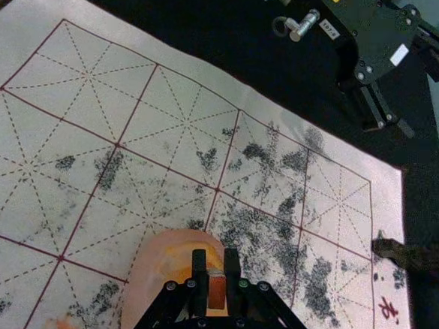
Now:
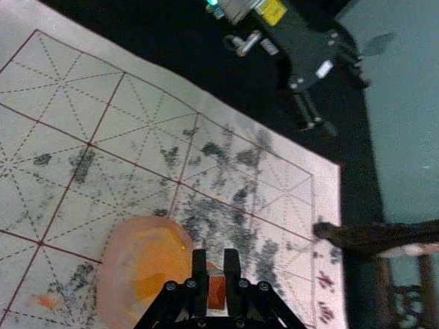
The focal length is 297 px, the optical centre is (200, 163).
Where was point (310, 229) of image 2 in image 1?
[368, 246]
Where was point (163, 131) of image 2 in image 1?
[200, 131]
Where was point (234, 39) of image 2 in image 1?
[287, 20]
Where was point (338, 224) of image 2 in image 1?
[402, 240]
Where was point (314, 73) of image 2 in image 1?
[388, 60]
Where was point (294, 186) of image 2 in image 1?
[349, 195]
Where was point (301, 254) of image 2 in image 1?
[359, 276]
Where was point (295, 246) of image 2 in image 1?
[351, 266]
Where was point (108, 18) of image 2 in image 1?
[140, 5]
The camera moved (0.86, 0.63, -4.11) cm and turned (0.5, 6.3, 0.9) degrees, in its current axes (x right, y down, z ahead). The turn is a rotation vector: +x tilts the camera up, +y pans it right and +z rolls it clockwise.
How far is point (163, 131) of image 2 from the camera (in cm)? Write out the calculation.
In image 1: (200, 131)
Lens distortion: small
Without the rotation = (200, 131) rotated by (-0.5, -6.3, -0.9) degrees = (167, 134)
Shift in x = 167 - 163 = 4 px, too small to triangulate
Depth ~ 33.3 cm
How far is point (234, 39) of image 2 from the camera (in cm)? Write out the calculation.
In image 1: (287, 20)
Lens distortion: small
Without the rotation = (287, 20) rotated by (-0.5, -6.3, -0.9) degrees = (250, 26)
Shift in x = 250 - 234 = 16 px
Pixels from centre = 250 - 200 = 50 px
Depth = (focal length * move right - pixels from centre * move ahead) / shift = (297 * 0.86 - 50 * (-4.11)) / 16 = (255.42 - (-205.5)) / 16 = 460.92 / 16 = 28.8 cm
